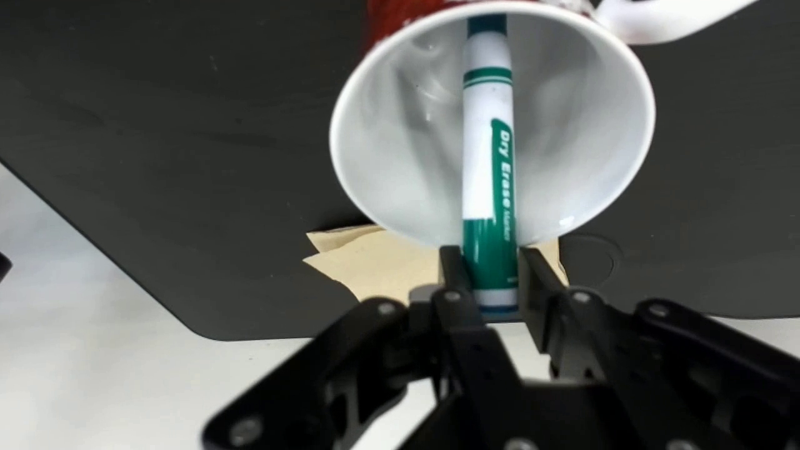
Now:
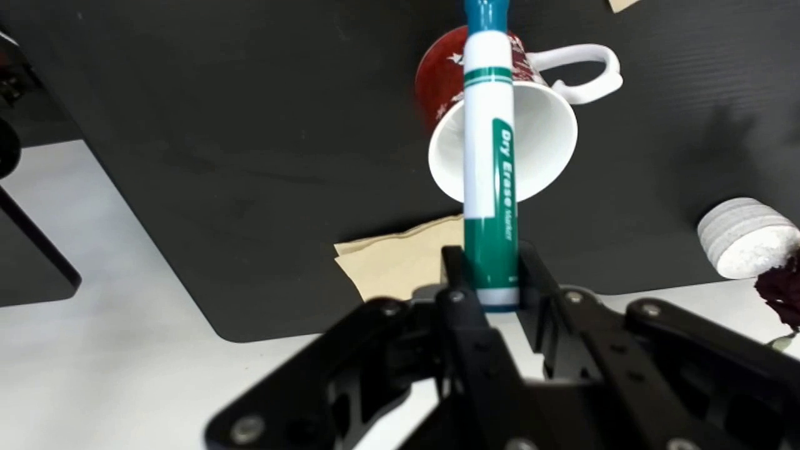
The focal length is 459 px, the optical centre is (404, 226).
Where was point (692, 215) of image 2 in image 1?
out of view
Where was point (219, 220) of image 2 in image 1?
[134, 195]
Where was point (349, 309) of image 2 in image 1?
[344, 310]
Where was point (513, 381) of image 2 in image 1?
on the gripper
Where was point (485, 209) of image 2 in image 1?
moved
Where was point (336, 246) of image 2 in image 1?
[310, 236]
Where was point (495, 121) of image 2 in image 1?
moved
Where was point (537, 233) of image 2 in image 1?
[627, 228]
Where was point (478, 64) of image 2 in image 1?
moved
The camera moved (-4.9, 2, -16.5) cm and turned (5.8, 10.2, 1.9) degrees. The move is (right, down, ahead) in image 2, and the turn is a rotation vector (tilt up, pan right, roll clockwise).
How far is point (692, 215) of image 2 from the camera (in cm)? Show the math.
In image 1: out of view, so can't triangulate
Estimated depth ≈ 47.1 cm
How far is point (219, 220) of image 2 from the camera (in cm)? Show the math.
In image 1: (134, 195)
Lens distortion: small
Without the rotation = (134, 195) rotated by (-5.8, -10.2, -1.9) degrees = (10, 252)
Parallax in x = 10 - 219 = -209 px
Pixels from centre = 10 - 404 = -394 px
Depth = (focal length * move right - pixels from centre * move ahead) / parallax = (459 * (-4.9) - (-394) * (-16.5)) / (-209) = (-2249.1 - 6501) / (-209) = -8750.1 / (-209) = 41.9 cm
